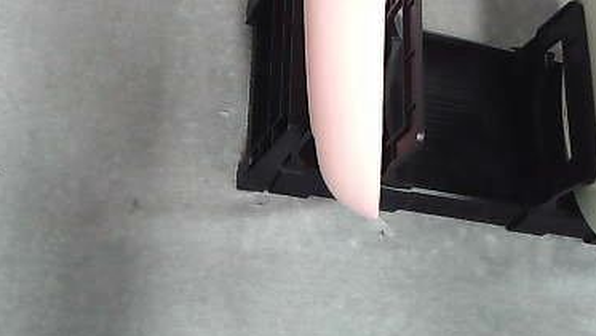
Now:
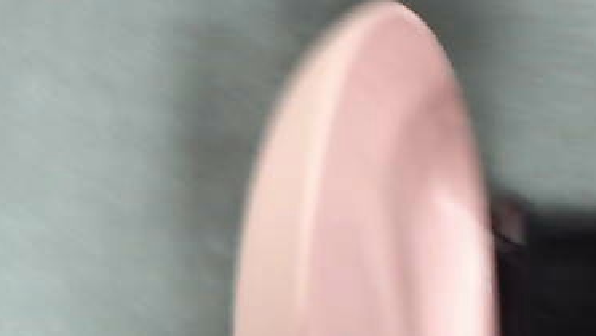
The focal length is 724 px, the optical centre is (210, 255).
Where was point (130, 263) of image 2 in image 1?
[112, 9]
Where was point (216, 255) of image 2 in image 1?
[180, 17]
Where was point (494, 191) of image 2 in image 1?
hidden
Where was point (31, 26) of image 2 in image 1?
out of view
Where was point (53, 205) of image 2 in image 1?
out of view
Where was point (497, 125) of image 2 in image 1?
out of view
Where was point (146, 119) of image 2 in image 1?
out of view
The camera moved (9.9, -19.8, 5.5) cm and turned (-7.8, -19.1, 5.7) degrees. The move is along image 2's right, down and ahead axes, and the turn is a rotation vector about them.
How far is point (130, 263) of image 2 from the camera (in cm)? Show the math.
In image 1: (112, 9)
Lens distortion: small
Corrected for the turn = (112, 9) rotated by (7.8, 19.1, -5.7) degrees = (326, -110)
Disparity in y = -110 - 263 = -373 px
Pixels from centre = -110 - 255 = -365 px
Depth = (focal length * move down - pixels from centre * move ahead) / disparity = (724 * (-19.8) - (-365) * 5.5) / (-373) = (-14335.2 - (-2007.5)) / (-373) = -12327.7 / (-373) = 33.1 cm
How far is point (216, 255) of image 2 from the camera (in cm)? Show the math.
In image 1: (180, 17)
Lens distortion: small
Corrected for the turn = (180, 17) rotated by (7.8, 19.1, -5.7) degrees = (401, -119)
Disparity in y = -119 - 255 = -374 px
Pixels from centre = -119 - 255 = -374 px
Depth = (focal length * move down - pixels from centre * move ahead) / disparity = (724 * (-19.8) - (-374) * 5.5) / (-374) = (-14335.2 - (-2057)) / (-374) = -12278.2 / (-374) = 32.8 cm
